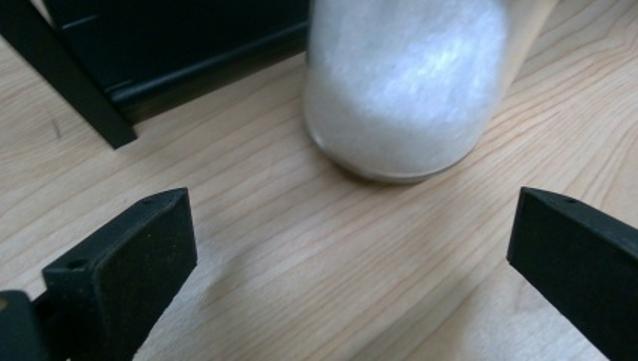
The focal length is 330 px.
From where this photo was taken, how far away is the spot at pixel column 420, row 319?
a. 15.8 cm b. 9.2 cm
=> b
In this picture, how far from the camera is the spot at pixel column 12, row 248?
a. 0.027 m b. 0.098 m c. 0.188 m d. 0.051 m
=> b
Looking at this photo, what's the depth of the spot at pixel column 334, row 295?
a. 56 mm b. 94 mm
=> b
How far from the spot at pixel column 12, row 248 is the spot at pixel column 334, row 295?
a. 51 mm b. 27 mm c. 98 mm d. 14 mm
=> c
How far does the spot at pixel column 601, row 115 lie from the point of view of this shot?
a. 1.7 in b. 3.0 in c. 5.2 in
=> c
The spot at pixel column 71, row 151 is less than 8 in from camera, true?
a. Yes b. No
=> a
